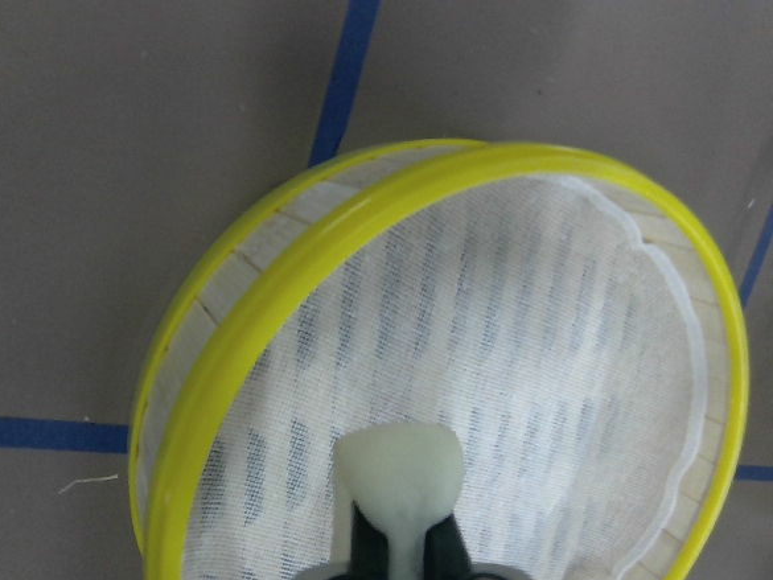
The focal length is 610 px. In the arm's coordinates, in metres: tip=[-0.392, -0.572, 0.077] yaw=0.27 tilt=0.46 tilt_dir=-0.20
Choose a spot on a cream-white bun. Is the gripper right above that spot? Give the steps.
Cream-white bun: at (399, 478)
Spot straight below the gripper: (325, 444)
Error right in the picture ≈ -0.007 m, after correcting for the viewing angle (in raw pixels, the point is right of the landing spot)
Error up in the picture ≈ 0.027 m, after correcting for the viewing angle (in raw pixels, the point is below the landing spot)
Picture right, in the arm's axes = (cos(yaw), sin(yaw)) = (cos(0.27), sin(0.27)) = (0.964, 0.267)
Picture up, in the arm's axes = (-sin(yaw), cos(yaw)) = (-0.267, 0.964)
Move = error right × picture right + error up × picture up = -0.007 × (0.964, 0.267) + 0.027 × (-0.267, 0.964) = (-0.014, 0.024) m
New position = tip + move = (-0.392, -0.572) + (-0.014, 0.024) = (-0.406, -0.548) m
Distance to move = √((-0.014)² + 0.024²) = 0.028 m
Lined up (within 0.02 m)? 0.028 ≥ 0.02, so no
